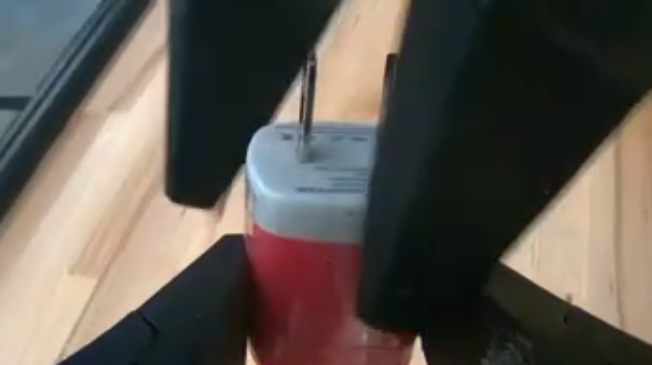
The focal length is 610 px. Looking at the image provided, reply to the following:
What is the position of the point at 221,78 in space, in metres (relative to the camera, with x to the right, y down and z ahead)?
(-0.022, -0.022, 0.125)

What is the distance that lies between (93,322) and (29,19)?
99.27 inches

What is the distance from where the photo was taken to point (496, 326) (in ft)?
0.25

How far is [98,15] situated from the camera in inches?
17.67

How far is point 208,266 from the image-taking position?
8.9 centimetres

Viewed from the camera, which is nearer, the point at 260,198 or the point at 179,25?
the point at 260,198

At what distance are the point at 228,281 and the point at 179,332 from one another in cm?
1.6

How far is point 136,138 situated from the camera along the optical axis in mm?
364

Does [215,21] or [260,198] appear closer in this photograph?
[260,198]

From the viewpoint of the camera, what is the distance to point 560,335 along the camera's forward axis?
0.07 m

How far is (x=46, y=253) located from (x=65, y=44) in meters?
2.12

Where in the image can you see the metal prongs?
[308,102]

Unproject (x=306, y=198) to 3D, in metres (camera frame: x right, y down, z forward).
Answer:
(-0.003, 0.002, 0.083)

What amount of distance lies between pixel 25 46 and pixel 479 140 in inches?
101.08

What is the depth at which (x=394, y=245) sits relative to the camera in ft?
0.22

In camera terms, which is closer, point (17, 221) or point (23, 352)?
point (23, 352)

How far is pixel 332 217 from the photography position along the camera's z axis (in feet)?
0.27

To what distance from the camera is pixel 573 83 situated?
0.205 ft

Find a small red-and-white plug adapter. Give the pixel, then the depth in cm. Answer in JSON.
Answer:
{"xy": [317, 236], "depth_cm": 8.5}
